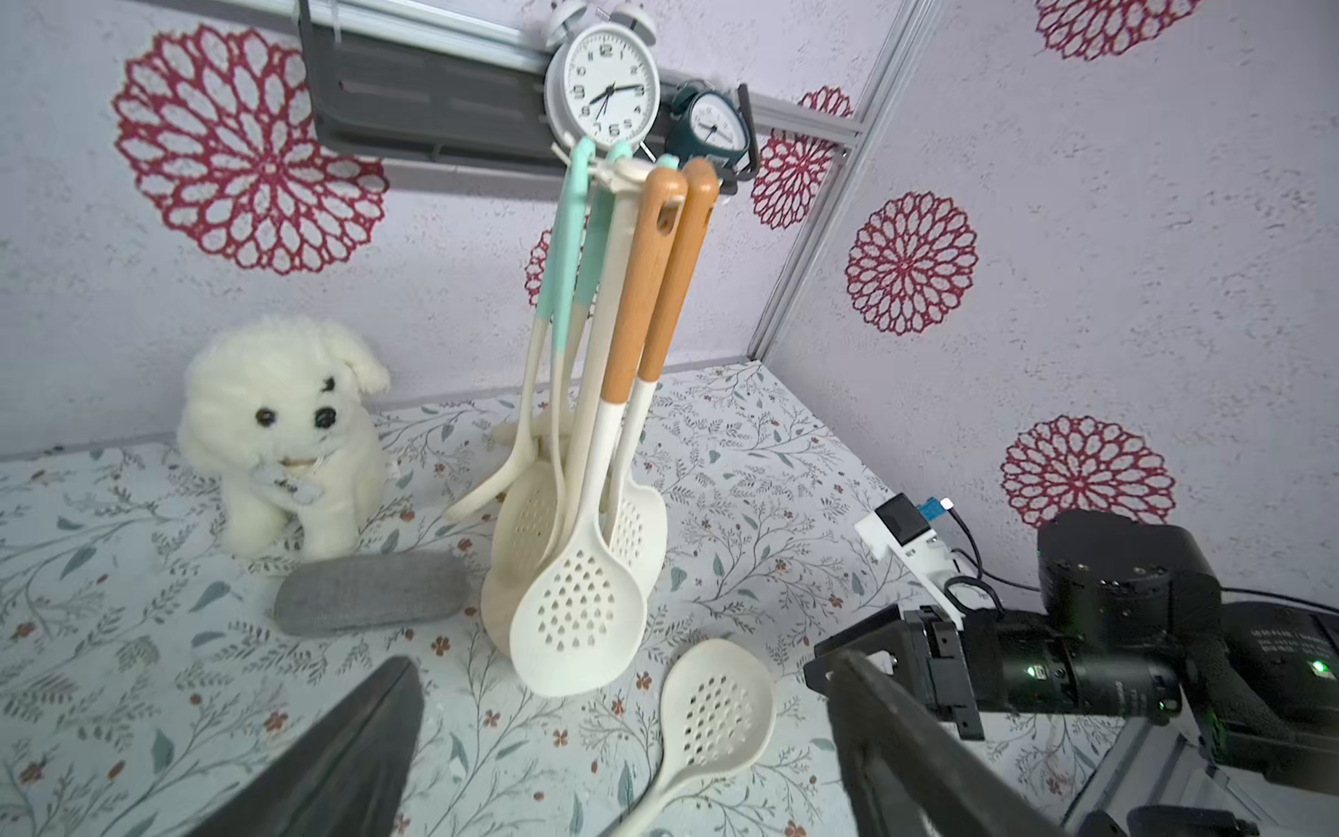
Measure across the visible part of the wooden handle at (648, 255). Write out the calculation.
True size ~ 12.3 cm
Endpoints: (611, 403), (670, 168)
Size in the image = sqrt((670 - 611)**2 + (403 - 168)**2) = 242 px
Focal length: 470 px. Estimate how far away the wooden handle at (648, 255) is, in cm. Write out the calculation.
Depth = focal length * true size / size in the image = 470 * 12.3 / 242 = 23.9 cm
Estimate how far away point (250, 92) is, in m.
0.410
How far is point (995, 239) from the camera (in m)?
0.660
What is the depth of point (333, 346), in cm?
39.2
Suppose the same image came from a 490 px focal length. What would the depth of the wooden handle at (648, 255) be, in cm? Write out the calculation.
Depth = focal length * true size / size in the image = 490 * 12.3 / 242 = 24.9 cm
